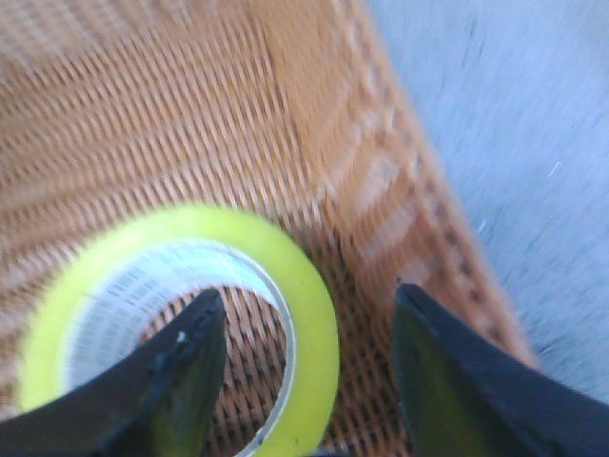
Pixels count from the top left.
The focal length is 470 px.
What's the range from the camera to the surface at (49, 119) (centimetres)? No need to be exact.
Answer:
around 27 cm
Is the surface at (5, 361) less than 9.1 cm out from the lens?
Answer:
nope
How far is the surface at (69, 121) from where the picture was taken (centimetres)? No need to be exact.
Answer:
around 26 cm
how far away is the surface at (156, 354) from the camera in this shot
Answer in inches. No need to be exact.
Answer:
around 3 in
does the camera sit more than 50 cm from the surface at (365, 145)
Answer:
nope
